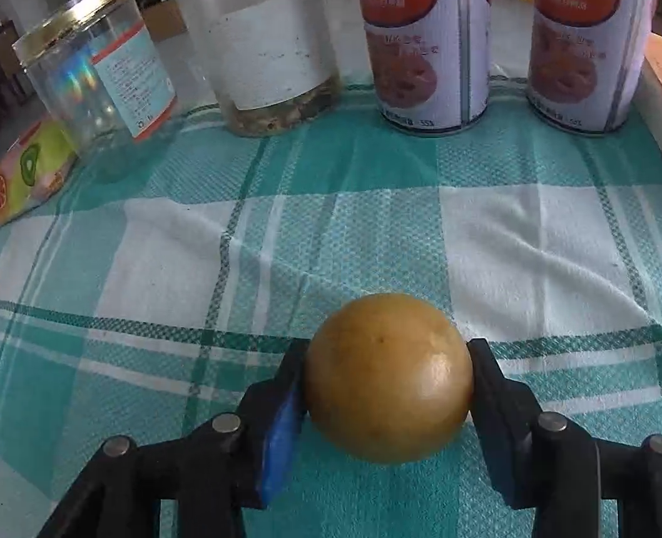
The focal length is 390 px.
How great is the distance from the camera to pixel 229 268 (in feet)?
0.542

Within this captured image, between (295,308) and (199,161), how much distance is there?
0.123 metres

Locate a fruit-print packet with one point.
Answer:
(27, 176)

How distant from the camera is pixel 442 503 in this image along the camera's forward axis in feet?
0.323

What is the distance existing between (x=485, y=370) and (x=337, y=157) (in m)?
0.131

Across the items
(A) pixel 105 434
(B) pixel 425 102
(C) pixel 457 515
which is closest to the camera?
(C) pixel 457 515

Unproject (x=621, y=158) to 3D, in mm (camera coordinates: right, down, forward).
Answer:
(144, -55, 147)

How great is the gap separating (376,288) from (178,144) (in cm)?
17.5

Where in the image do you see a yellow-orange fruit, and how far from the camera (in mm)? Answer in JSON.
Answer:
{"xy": [389, 376], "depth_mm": 88}

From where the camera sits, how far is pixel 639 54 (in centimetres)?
11.5

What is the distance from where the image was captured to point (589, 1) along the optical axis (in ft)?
0.348

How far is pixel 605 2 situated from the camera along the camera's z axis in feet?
0.331

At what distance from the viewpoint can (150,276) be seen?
0.578 ft

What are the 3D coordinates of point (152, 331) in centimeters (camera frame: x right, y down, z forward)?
(-8.1, 2.8, 15.8)

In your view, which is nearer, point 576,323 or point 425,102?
point 576,323

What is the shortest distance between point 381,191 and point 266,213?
55 millimetres

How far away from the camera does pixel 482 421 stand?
8.7 cm

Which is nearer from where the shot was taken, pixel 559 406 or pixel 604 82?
pixel 559 406

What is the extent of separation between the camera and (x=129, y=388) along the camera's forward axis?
14.6cm
